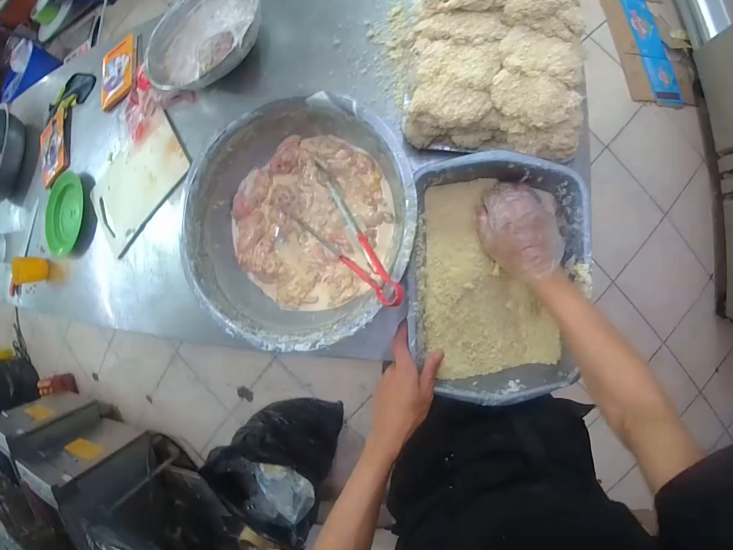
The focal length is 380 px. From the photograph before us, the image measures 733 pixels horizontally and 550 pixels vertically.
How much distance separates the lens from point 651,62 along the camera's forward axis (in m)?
1.111

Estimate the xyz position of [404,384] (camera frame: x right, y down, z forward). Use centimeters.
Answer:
(4.8, 14.5, 48.0)

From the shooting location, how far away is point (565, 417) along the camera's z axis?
0.464 meters

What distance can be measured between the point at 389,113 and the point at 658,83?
1.426 m

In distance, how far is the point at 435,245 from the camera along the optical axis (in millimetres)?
536

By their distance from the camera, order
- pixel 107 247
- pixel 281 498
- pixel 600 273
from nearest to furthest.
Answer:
pixel 107 247 < pixel 281 498 < pixel 600 273

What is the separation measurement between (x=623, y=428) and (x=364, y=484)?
1.018 ft

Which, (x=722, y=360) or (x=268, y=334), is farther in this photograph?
(x=722, y=360)

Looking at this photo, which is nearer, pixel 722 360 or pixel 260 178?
pixel 260 178

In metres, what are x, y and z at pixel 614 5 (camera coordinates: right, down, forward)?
(1.075, -1.301, 1.121)

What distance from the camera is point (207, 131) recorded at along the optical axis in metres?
0.679

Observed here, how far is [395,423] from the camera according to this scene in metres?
0.455

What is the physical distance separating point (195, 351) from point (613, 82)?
2.146 m

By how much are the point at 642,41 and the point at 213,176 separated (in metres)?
1.818

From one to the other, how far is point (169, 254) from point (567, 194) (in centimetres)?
74.2

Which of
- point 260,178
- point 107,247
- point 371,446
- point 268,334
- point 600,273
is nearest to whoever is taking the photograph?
point 371,446

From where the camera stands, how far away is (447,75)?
0.453 meters

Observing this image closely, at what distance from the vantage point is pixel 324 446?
1.245 metres

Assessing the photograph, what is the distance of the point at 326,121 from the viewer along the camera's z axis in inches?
22.16

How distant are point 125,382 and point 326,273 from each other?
5.701ft

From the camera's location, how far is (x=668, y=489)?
0.179m

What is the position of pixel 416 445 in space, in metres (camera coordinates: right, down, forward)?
(0.070, 0.270, 0.546)
